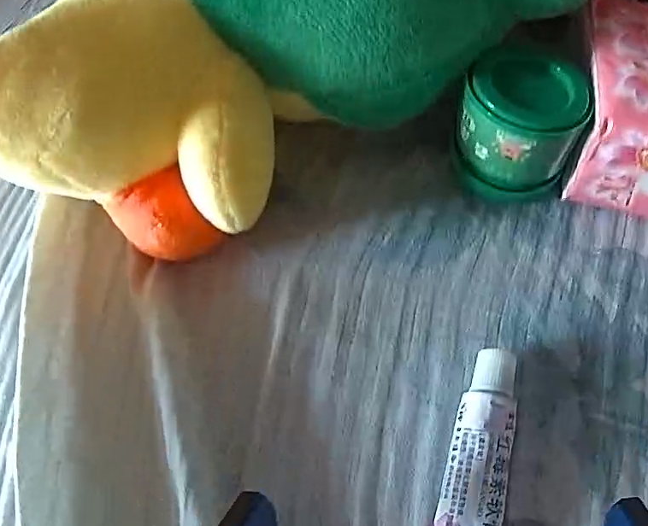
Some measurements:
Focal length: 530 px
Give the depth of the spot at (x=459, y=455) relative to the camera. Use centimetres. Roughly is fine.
About 13 cm.
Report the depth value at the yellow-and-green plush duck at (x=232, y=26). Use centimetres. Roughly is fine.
About 14 cm.
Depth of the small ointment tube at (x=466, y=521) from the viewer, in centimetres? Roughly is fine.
About 12 cm.
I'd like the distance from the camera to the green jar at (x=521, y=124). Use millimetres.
About 140 mm.
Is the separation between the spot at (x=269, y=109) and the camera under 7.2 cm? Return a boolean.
False
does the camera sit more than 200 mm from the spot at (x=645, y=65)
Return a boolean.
False
